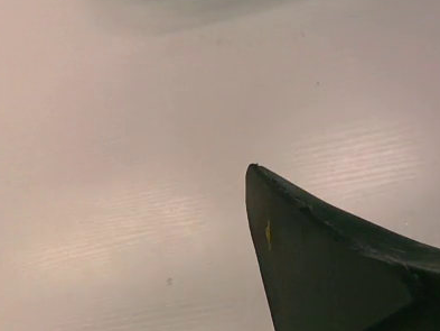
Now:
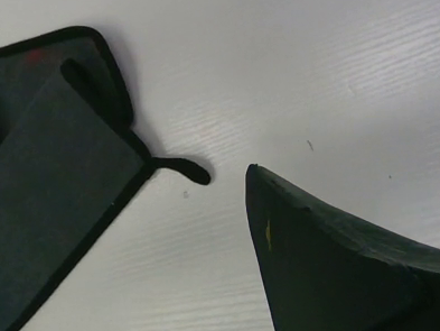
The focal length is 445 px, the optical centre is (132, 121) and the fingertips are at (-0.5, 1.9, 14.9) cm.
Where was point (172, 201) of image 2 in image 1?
[156, 285]
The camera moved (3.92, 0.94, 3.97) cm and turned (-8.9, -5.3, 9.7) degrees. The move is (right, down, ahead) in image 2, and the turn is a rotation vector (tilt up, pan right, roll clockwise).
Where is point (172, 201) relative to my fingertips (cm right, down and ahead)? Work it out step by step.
Same point in image 1: (156, 285)
Lens distortion: small
With the camera's turn undone = (156, 285) rotated by (8.9, 5.3, -9.7) degrees = (216, 202)
Shift in x = 216 − 172 = 44 px
Pixels from centre = 216 − 132 = 84 px
Depth = (focal length × move right − pixels from centre × move ahead) / shift = (445 × 3.92 − 84 × 3.97) / 44 = (1744.4 − 333.48) / 44 = 1410.92 / 44 = 32.1 cm
Right of the camera = (x − centre x) × depth / focal length = (172 − 132) × 32.1 / 445 = 2.9 cm
Down from the camera = (y − centre y) × depth / focal length = (201 − 121) × 32.1 / 445 = 5.8 cm
From the fingertips = (right, down, depth) − fingertips = (2.9, 5.8, 32.1) − (-0.5, 1.9, 14.9) = (3.4, 3.9, 17.2) cm
Between the fingers? no
